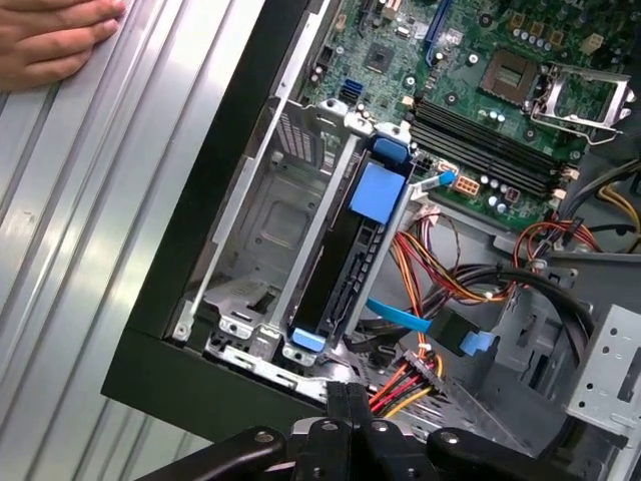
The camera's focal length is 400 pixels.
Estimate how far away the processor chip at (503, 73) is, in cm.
34.9
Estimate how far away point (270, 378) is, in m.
0.190
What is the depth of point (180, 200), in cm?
18.4
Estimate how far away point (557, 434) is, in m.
0.222
